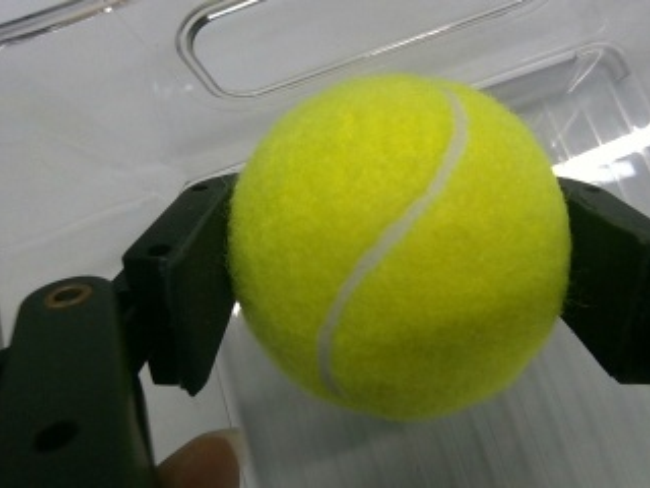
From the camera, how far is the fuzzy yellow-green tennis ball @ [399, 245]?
7.3 cm

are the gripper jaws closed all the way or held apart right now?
They're held apart, with a ball between them.

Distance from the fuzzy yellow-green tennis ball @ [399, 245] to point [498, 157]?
2.5 cm

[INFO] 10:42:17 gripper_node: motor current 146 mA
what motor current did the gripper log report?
146 mA

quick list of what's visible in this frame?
A tennis ball, dark gripper jaws, a clear plastic container and a fingertip.

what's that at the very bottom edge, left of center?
It looks like the tip of a person's finger or thumb.

